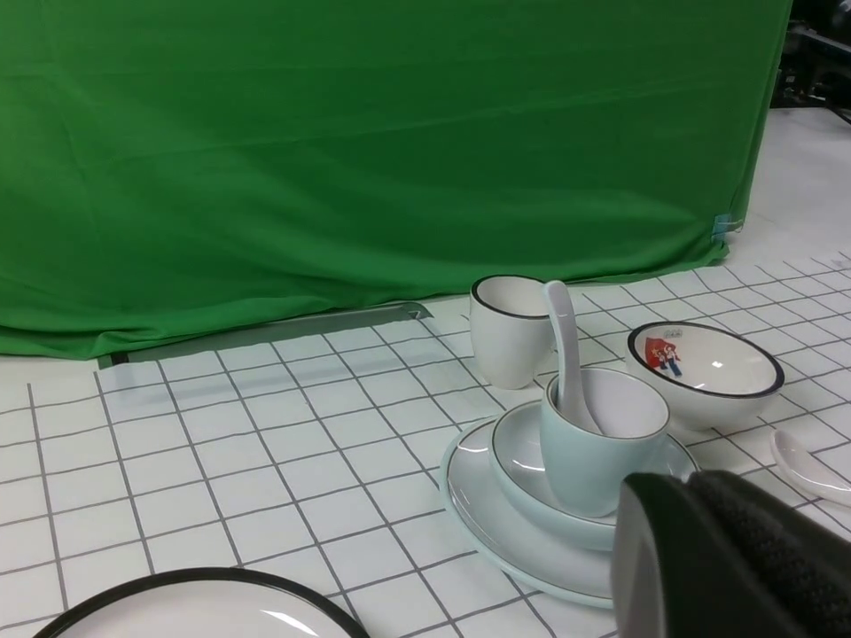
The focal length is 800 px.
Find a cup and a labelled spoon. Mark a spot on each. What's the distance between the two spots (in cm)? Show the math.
Cup: at (589, 459), depth ≈ 46.6 cm
Labelled spoon: at (807, 472), depth ≈ 57.0 cm
Gap in the image plane ≈ 18.3 cm
Depth gap = 57.0 − 46.6 = 10.4 cm
Total distance = √(gap in the image plane² + depth gap²) = √(18.3² + 10.4²) = 21.0 cm
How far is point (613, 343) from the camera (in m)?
0.73
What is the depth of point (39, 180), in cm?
60.3
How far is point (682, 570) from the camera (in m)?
0.09
